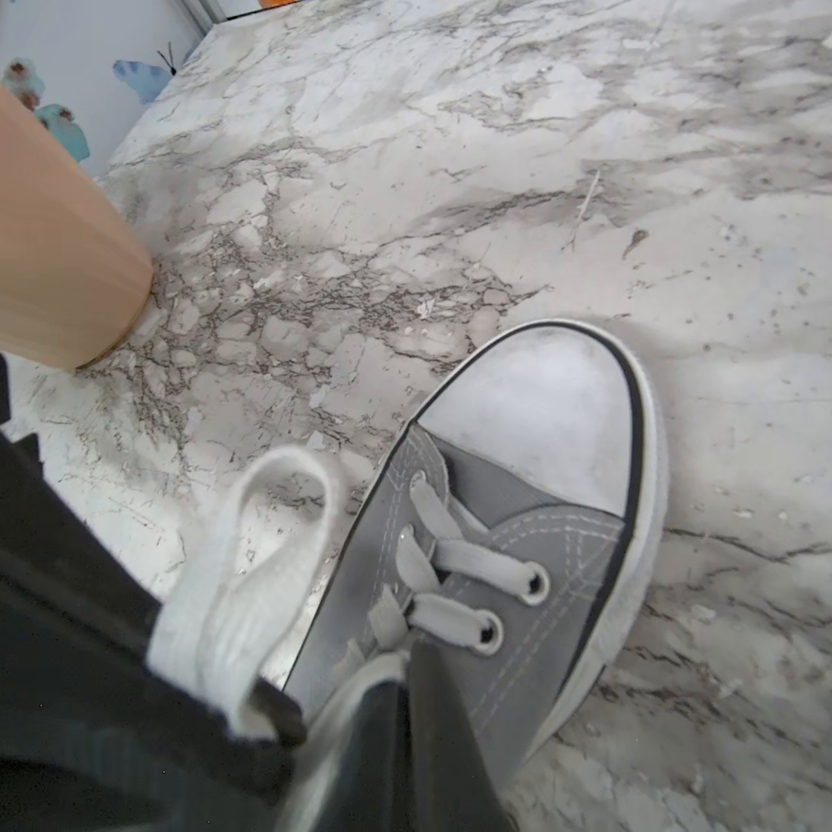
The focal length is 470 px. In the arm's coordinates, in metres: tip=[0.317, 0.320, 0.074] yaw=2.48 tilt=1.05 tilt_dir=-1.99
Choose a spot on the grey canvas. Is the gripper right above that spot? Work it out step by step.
Grey canvas: pixel (542, 547)
Spot straight below the gripper: (399, 678)
Error right in the picture ~ 0.029 m
Error up in the picture ~ 0.028 m
Picture right, in the arm's axes = (cos(yaw), sin(yaw)) = (cos(2.48), sin(2.48)) = (-0.789, 0.614)
Picture up, in the arm's axes = (-sin(yaw), cos(yaw)) = (-0.614, -0.789)
Move = error right * picture right + error up * picture up = 0.029 * (-0.789, 0.614) + 0.028 * (-0.614, -0.789) = (-0.040, -0.004) m
New position = tip + move = (0.317, 0.320) + (-0.040, -0.004) = (0.277, 0.316) m
Distance to move = sqrt((-0.040)**2 + (-0.004)**2) = 0.040 m
Lined up (within 0.02 m)? 0.040 >= 0.02, so no
